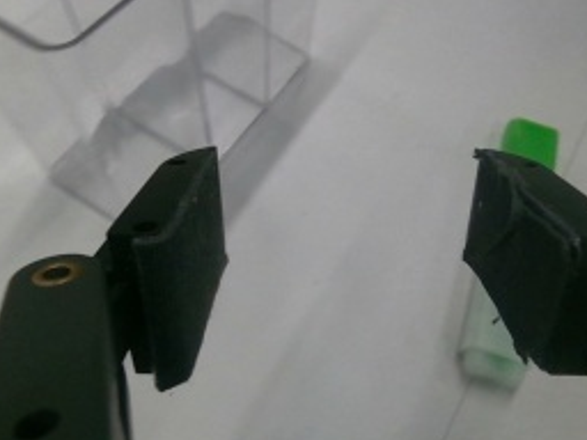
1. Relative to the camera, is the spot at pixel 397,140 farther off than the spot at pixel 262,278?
Yep
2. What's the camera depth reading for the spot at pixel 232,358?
~0.183 metres
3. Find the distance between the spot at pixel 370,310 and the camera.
~0.193 metres
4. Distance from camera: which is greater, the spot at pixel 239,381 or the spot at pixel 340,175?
The spot at pixel 340,175
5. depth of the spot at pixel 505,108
~0.241 metres
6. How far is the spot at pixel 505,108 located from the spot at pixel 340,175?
~0.092 metres
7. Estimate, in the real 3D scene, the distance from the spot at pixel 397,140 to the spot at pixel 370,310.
~0.083 metres
